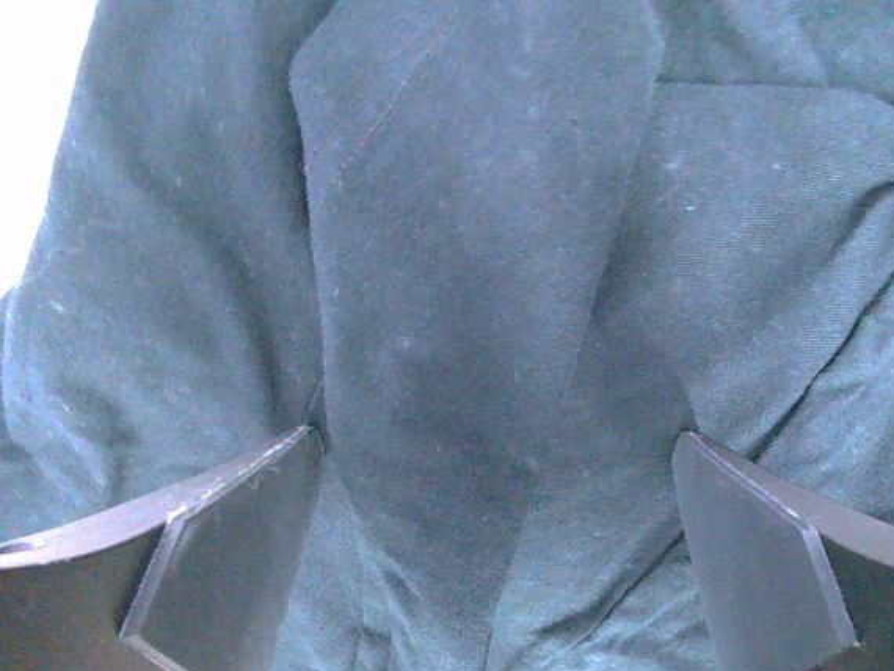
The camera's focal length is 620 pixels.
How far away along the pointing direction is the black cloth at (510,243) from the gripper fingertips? It's 1.7 cm.
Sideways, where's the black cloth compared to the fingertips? Maybe 0.4 cm right.
